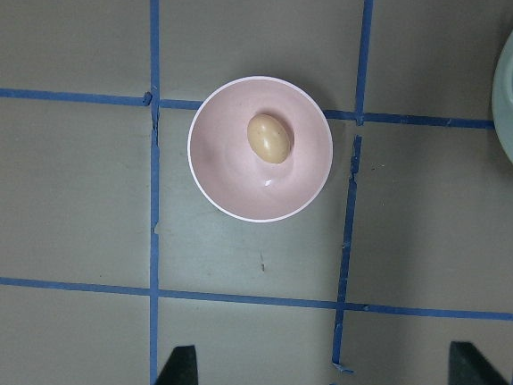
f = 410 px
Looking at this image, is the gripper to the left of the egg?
no
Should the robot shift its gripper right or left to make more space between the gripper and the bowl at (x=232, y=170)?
right
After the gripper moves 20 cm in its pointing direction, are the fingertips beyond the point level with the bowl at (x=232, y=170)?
no
